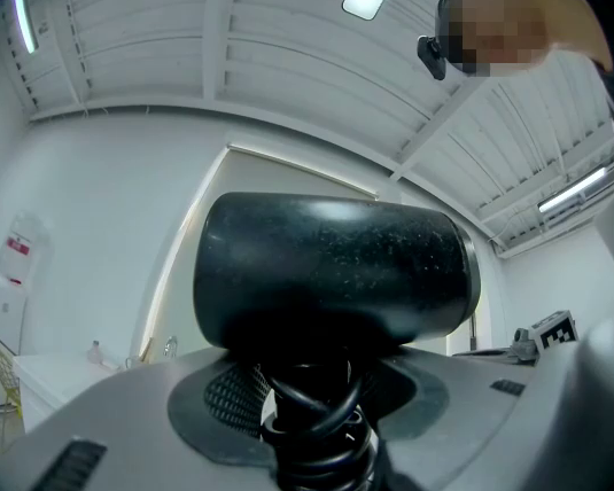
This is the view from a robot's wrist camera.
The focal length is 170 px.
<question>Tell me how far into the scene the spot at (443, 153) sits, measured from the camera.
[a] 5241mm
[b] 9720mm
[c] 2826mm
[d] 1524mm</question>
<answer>[d] 1524mm</answer>
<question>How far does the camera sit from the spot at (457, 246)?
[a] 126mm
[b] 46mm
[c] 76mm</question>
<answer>[c] 76mm</answer>
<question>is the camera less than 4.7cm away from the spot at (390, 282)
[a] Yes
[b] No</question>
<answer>[b] No</answer>
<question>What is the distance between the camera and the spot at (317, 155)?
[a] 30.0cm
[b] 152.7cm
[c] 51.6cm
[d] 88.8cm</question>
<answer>[b] 152.7cm</answer>
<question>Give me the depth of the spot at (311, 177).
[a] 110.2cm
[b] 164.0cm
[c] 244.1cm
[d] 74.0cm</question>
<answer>[b] 164.0cm</answer>
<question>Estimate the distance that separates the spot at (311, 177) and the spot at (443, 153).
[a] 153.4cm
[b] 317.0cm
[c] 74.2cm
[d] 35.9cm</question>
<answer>[a] 153.4cm</answer>
